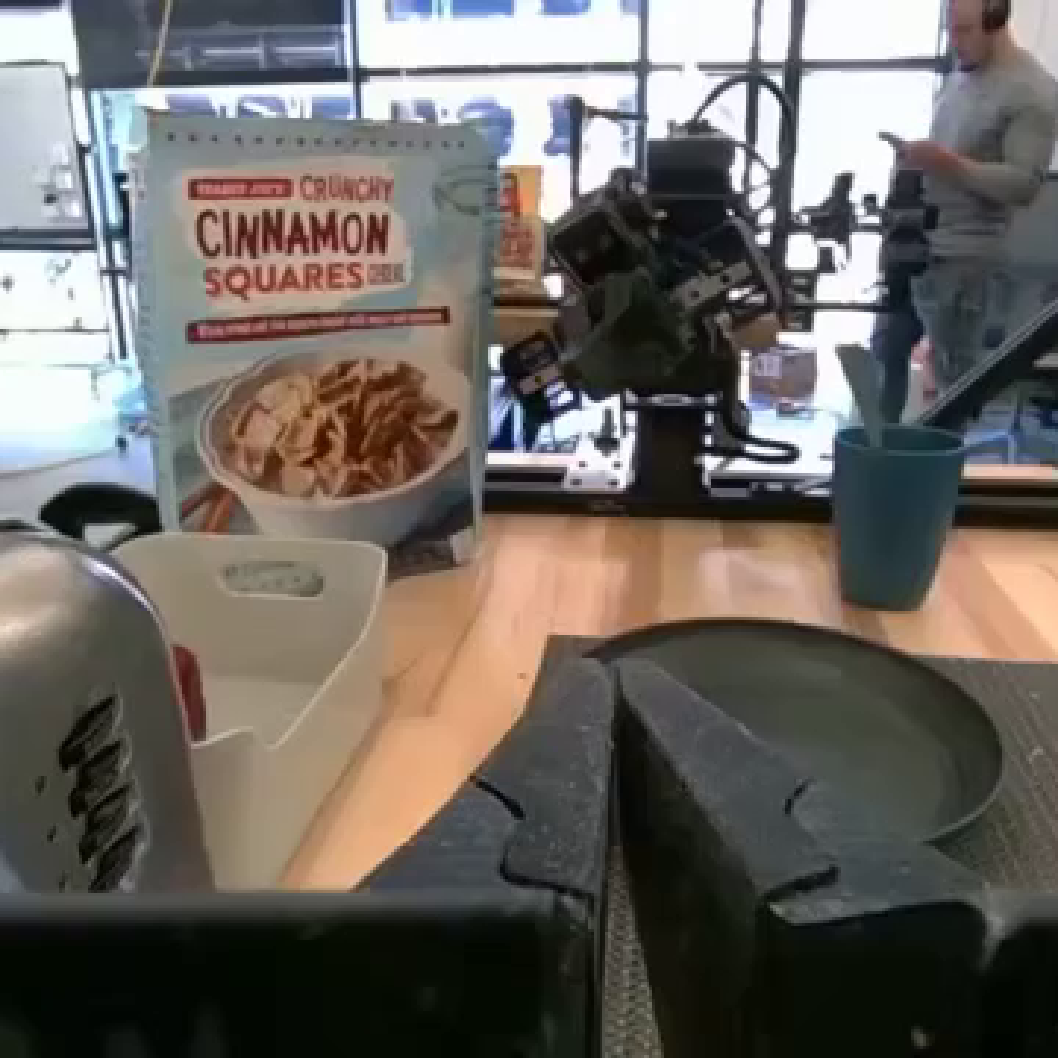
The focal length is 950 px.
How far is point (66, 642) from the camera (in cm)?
17.8
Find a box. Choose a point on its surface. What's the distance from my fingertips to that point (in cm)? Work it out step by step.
Where the fingertips would meet: pixel (609, 704), depth ≈ 11.0 cm
Box: pixel (312, 233), depth ≈ 54.2 cm
Forward = object depth - fingertip depth = 54.2 - 11.0 = 43.2 cm
Right of the fingertips ≈ -12.9 cm
Down from the fingertips ≈ -19.3 cm
Straight-line distance = sqrt(forward^2 + right^2 + down^2) = sqrt(43.2^2 + (-12.9)^2 + (-19.3)^2) = 49.0 cm
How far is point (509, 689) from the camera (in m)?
0.506
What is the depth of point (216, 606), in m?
0.500
